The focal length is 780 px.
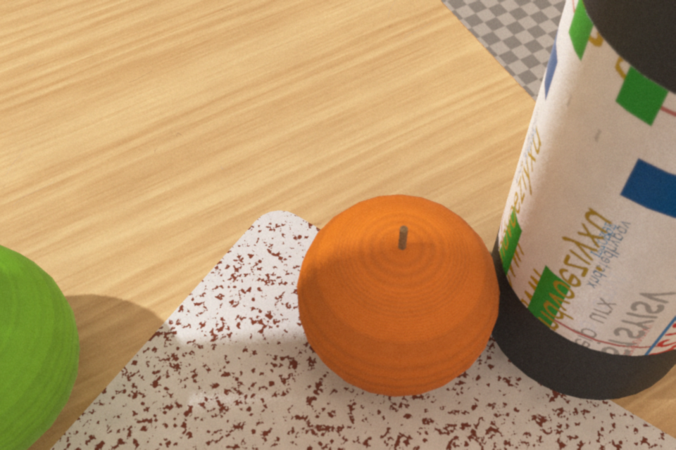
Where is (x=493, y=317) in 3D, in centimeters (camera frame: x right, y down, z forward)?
(5.0, 3.0, 24.9)

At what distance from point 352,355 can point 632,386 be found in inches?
4.00

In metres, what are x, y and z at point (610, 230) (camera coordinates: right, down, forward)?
(0.068, 0.002, 0.195)

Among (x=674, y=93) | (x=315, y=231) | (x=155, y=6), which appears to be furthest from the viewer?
(x=155, y=6)

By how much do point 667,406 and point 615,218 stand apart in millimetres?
117

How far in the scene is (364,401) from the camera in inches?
10.86

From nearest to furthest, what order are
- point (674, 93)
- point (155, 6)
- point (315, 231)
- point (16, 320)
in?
point (674, 93) < point (16, 320) < point (315, 231) < point (155, 6)

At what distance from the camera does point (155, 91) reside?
0.358m

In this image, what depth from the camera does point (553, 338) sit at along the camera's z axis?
24.9 cm

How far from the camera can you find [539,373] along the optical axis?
27.3 centimetres

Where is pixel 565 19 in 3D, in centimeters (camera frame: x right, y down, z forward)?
(5.3, -4.8, 18.1)

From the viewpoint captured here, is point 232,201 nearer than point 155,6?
Yes

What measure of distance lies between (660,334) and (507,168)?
0.119 m

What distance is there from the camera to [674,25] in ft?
0.471

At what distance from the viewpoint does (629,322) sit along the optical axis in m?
0.223

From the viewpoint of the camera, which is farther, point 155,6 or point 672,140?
point 155,6

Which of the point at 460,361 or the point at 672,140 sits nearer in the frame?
the point at 672,140

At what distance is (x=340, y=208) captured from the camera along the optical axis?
0.321m

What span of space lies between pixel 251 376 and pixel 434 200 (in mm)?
105

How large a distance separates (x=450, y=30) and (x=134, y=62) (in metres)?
0.152

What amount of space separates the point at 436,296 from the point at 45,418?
0.127 metres

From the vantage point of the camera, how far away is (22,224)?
1.047 feet

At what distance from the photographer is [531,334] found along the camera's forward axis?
0.258 meters
